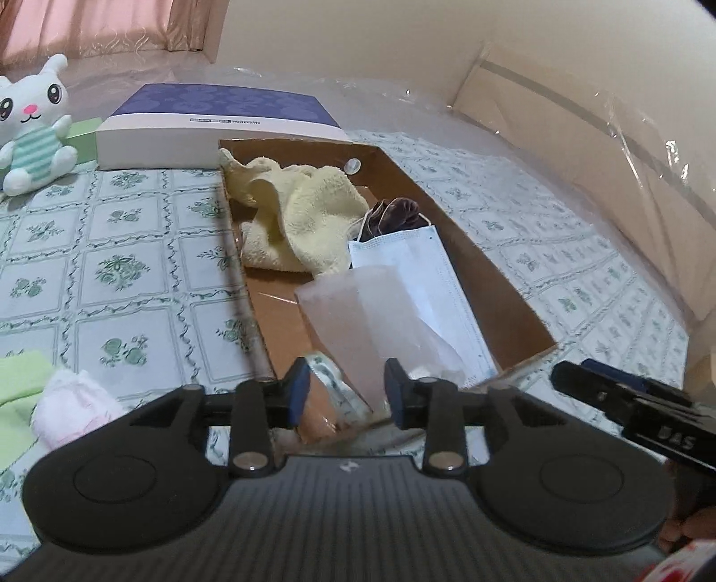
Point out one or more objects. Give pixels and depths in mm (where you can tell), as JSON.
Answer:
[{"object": "cardboard box", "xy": [501, 287], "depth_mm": 277}, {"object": "patterned band", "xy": [329, 381]}]

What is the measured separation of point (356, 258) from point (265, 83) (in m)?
0.791

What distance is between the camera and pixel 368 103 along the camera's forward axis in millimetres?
931

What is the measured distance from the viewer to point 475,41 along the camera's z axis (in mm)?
1299

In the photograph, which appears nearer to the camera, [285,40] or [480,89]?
[285,40]

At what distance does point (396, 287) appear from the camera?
26.6cm

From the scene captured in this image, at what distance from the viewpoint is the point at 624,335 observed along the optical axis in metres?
0.419

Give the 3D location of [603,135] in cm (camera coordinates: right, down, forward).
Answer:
(102.4, -59.9, 95.5)

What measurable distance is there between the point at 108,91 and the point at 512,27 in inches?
70.14

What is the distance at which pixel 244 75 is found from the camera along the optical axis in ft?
2.866

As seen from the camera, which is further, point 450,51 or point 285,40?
point 450,51

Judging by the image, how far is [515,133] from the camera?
129.8cm

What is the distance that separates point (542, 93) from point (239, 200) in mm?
1506

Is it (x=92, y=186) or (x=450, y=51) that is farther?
(x=450, y=51)

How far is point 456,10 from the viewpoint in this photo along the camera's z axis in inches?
44.64

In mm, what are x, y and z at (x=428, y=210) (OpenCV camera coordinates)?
(87, -82, 355)

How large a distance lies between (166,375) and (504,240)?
0.471 metres

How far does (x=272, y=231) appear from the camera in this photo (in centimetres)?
27.4
